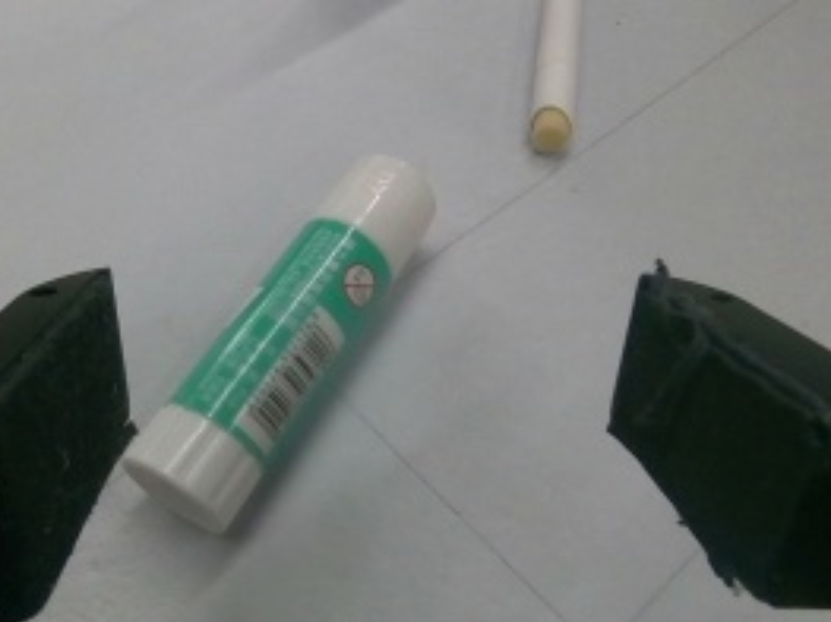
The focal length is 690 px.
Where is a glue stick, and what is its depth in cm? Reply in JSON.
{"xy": [197, 459], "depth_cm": 13.0}
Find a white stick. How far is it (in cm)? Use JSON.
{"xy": [551, 137], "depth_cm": 19.6}
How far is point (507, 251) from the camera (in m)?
0.184
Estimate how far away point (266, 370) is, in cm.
13.9
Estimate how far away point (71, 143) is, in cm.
21.4
